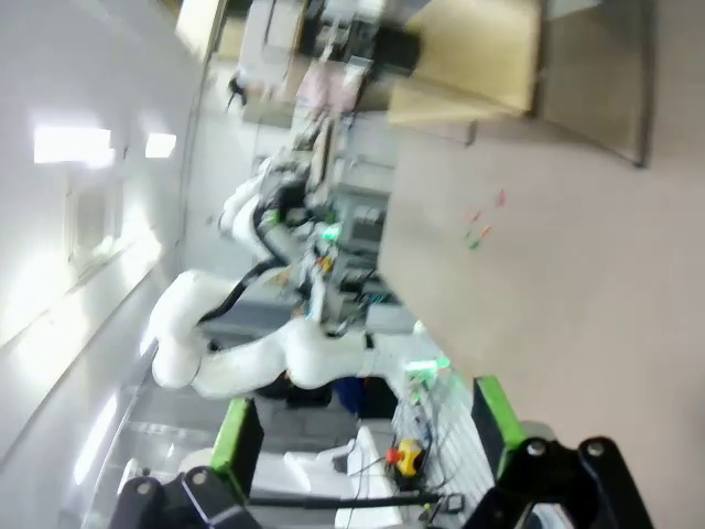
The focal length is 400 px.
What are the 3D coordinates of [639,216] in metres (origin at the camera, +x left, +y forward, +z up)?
(-0.309, 0.340, 0.063)

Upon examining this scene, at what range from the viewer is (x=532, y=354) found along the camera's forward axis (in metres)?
0.533

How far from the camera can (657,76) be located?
0.291 meters

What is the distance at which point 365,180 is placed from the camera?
2.673m

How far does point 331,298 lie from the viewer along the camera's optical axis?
2.324 meters

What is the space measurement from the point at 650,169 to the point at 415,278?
0.732 metres

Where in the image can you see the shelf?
[474,56]

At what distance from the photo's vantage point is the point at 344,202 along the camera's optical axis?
244.1 centimetres

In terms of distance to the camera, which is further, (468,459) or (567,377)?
(468,459)

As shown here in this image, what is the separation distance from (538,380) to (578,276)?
15.9cm

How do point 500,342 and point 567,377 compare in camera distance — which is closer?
point 567,377

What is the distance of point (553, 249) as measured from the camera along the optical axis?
512mm

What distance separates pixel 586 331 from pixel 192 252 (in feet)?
18.349

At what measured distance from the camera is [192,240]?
17.679 ft

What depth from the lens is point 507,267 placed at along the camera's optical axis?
641mm

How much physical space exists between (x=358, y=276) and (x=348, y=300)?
183mm

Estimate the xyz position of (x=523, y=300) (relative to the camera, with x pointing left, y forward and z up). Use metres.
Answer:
(-0.276, 0.580, -0.036)

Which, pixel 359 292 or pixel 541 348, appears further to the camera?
pixel 359 292
